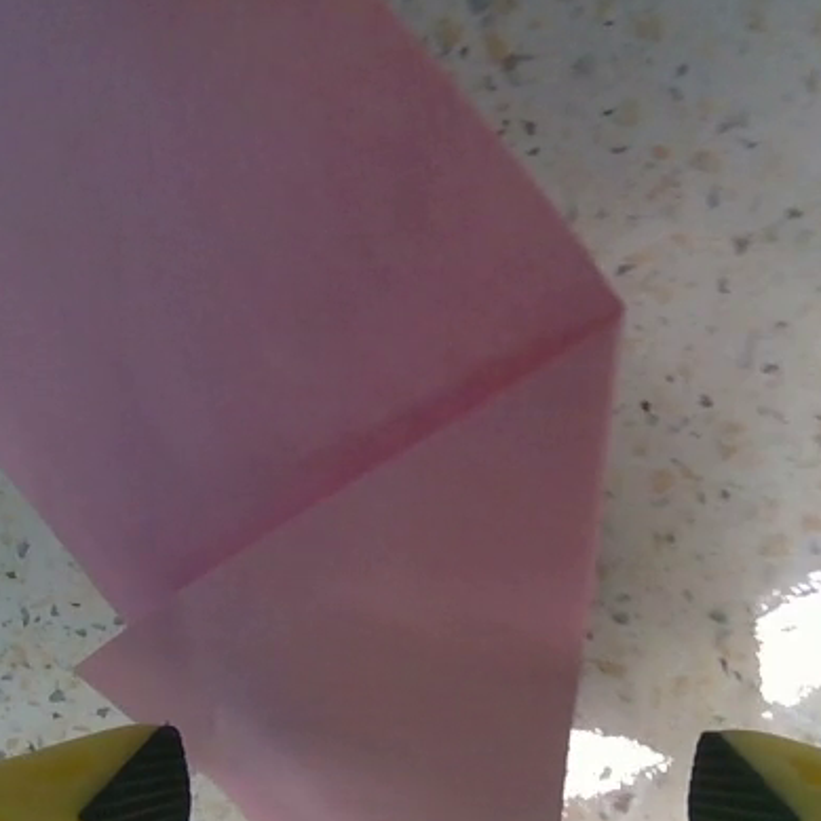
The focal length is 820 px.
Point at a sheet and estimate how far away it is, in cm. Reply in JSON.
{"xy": [279, 383], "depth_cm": 12.6}
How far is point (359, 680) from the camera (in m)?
0.131
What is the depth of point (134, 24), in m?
0.120
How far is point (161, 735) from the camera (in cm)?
8.5
